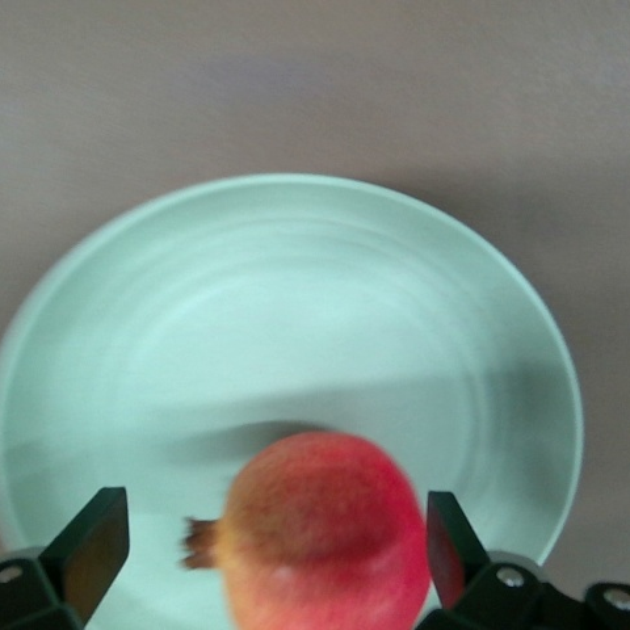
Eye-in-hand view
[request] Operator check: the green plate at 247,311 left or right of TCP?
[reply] left
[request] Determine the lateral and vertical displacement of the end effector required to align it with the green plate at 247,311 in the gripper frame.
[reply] 0.6 in left and 2.3 in up
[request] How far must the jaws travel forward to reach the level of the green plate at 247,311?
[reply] 1.7 in
